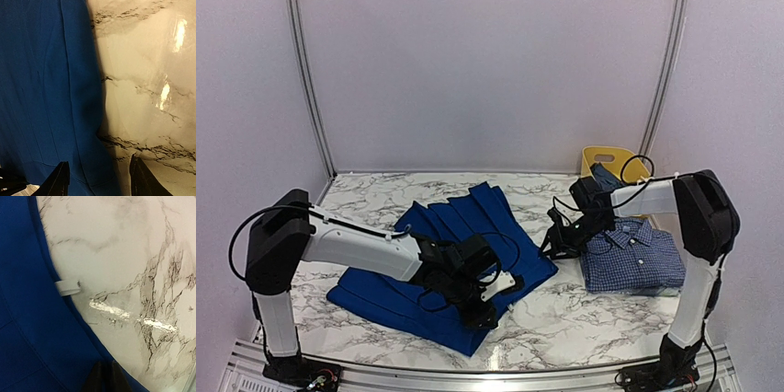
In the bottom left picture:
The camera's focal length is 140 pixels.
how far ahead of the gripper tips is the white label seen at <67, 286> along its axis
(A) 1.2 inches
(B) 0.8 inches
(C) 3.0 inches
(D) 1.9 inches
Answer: A
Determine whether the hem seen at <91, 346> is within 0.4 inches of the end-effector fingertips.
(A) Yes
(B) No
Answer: B
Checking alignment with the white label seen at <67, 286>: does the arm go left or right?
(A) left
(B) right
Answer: A
